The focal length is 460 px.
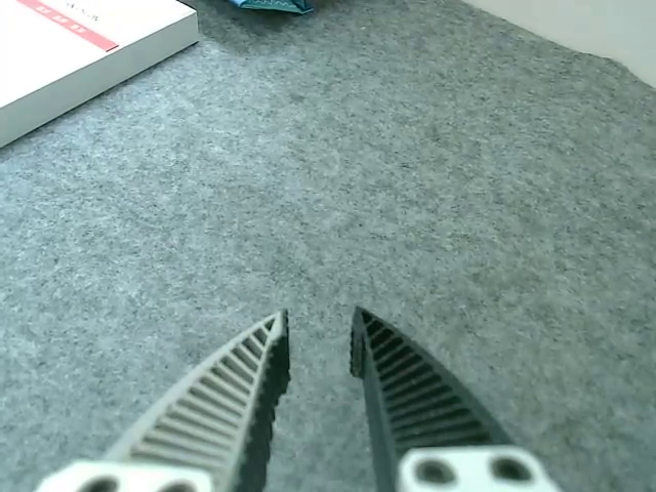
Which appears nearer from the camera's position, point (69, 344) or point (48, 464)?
point (48, 464)

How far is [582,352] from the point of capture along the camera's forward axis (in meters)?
0.216

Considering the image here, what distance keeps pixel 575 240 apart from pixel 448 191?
7.4 cm

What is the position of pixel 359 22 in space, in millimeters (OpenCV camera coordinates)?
(27, -181, 374)

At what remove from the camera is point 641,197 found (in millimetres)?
290

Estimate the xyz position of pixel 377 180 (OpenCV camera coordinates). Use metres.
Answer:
(0.030, -0.038, 0.266)

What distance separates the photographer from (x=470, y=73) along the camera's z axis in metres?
0.351

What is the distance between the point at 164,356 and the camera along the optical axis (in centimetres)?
19.0

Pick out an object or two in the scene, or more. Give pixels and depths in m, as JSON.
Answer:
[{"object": "white box", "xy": [82, 50], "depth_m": 0.271}]

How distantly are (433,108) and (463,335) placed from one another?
0.171m

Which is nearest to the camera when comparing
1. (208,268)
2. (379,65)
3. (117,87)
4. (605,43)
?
(208,268)

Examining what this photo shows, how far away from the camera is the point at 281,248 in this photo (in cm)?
22.8

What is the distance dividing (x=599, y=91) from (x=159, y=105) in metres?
0.323

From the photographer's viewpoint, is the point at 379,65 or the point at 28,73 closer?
the point at 28,73

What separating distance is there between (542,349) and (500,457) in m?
0.154

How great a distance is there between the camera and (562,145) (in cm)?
31.1

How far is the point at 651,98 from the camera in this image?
366 mm

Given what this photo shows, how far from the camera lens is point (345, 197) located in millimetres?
255
